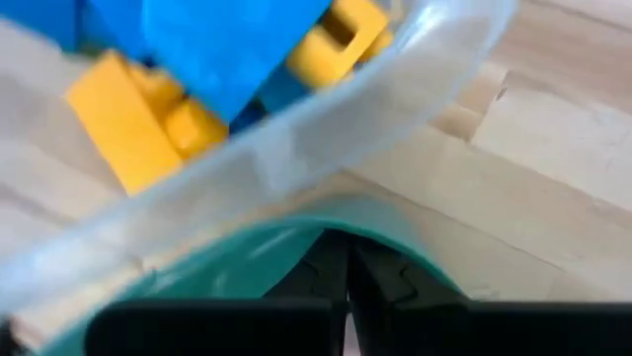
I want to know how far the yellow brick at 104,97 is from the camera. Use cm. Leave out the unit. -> 15.7
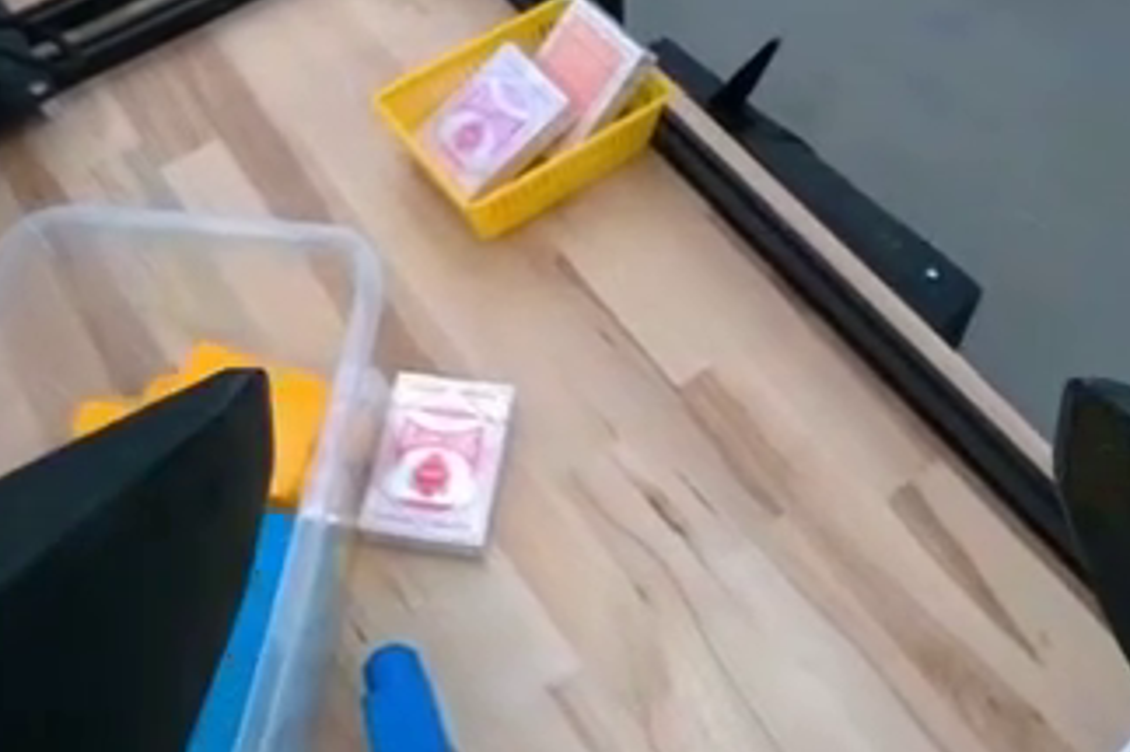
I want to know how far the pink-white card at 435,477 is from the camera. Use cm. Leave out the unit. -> 59.5
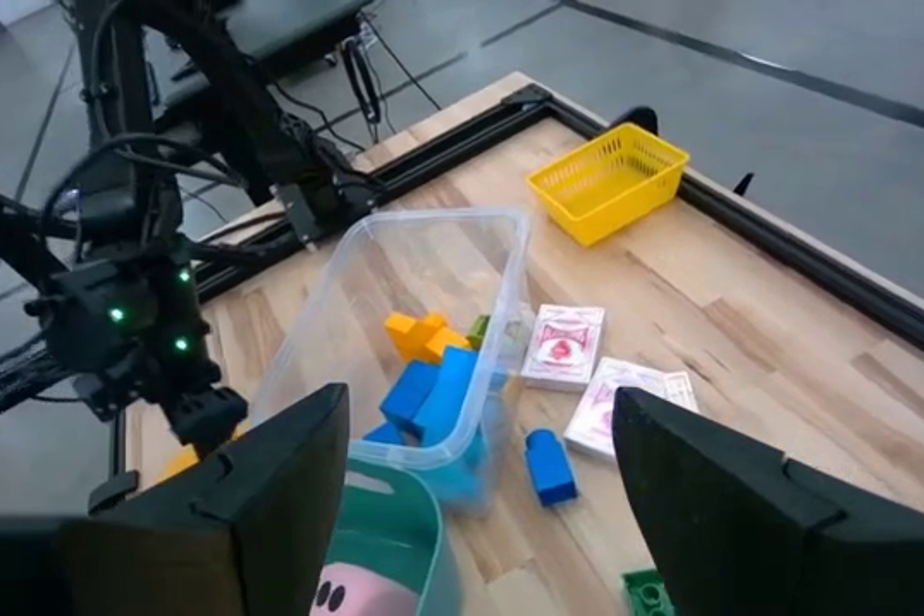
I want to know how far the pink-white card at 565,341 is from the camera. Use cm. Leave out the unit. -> 55.1
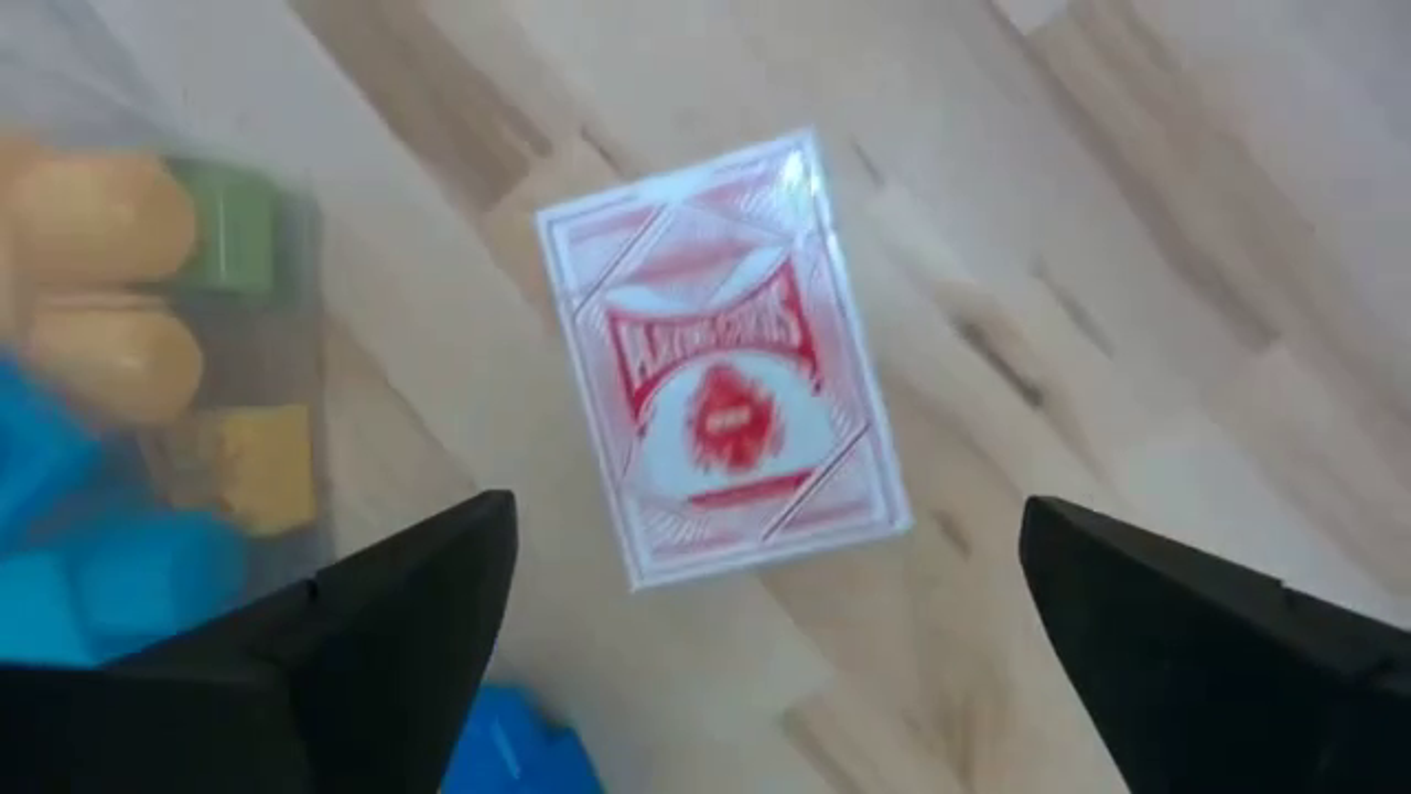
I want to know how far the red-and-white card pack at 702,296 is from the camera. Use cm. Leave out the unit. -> 18.1
